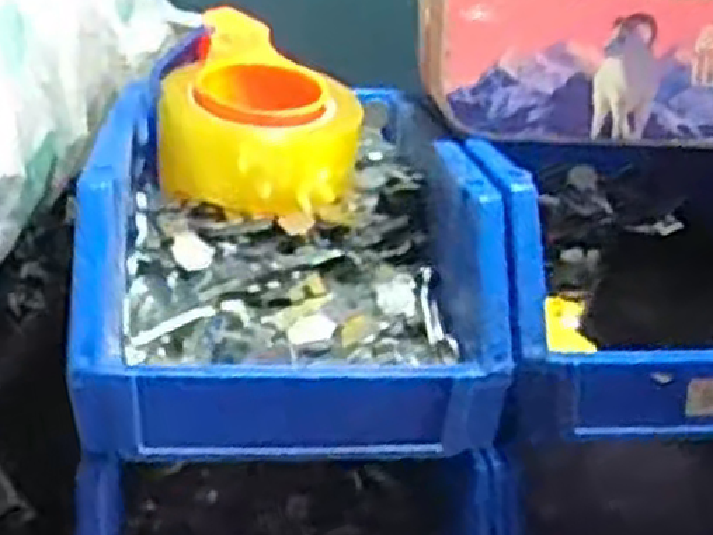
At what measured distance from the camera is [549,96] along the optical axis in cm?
61.2

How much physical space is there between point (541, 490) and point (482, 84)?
25.6 cm

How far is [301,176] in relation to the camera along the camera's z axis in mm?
636

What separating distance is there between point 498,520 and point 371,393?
10.4 centimetres

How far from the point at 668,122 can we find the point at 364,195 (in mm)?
187

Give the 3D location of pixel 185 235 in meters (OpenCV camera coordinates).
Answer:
(-0.095, -0.018, 0.615)

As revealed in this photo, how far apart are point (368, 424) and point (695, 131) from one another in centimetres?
27.6

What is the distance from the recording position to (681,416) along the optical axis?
517 millimetres

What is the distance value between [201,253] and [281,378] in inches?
5.66

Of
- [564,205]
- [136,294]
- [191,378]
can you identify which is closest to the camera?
[191,378]

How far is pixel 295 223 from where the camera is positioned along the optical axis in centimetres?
63.1

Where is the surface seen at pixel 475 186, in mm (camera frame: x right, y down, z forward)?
(60, -41, 539)

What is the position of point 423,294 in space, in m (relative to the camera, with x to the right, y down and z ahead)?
(0.038, 0.015, 0.596)

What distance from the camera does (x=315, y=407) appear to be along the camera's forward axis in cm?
49.9

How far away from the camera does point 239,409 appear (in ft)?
1.621

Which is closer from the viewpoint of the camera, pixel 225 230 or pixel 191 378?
pixel 191 378

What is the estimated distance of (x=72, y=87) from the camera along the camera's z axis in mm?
787

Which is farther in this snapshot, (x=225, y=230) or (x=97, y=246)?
(x=225, y=230)

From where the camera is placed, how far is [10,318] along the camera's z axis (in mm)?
681

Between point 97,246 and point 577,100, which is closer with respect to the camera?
point 97,246

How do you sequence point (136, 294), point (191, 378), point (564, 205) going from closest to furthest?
point (191, 378)
point (136, 294)
point (564, 205)

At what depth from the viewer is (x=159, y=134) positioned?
64.5 cm

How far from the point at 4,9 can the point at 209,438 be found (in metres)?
0.356
